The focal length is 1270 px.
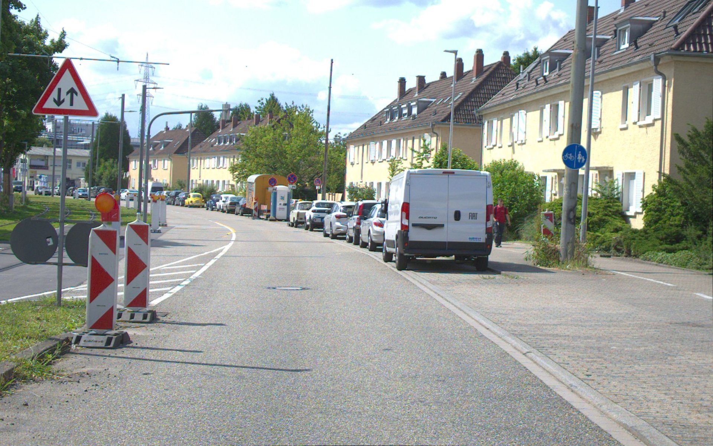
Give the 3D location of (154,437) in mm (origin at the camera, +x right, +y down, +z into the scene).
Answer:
(-1269, 1381, 8098)

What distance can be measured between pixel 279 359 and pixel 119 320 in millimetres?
1857

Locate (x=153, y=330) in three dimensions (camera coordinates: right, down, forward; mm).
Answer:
(-2352, 1302, 14909)

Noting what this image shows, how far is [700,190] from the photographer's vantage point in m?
34.4

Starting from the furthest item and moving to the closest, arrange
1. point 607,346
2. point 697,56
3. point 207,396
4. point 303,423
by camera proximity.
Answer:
point 697,56 > point 607,346 > point 207,396 > point 303,423

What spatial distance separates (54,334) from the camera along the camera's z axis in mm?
12679

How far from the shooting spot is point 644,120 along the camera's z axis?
138ft

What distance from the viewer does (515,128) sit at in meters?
61.0

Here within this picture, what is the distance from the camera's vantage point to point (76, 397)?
9.69 meters

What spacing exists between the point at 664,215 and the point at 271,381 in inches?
1038

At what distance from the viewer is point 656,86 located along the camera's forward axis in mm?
41167

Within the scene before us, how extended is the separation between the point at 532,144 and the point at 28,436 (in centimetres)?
5033

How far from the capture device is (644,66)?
41570 mm

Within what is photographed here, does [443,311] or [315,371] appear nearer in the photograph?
[315,371]

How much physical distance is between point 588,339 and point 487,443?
6993mm

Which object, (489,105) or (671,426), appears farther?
(489,105)

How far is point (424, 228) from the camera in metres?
27.4

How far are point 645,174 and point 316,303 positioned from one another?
83.1 feet

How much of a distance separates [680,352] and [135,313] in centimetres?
642

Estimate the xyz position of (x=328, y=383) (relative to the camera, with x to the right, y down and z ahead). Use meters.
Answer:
(-0.21, 1.37, 10.64)

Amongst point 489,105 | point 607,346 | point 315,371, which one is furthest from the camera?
point 489,105

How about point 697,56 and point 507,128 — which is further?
point 507,128

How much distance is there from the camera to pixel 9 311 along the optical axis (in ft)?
50.4
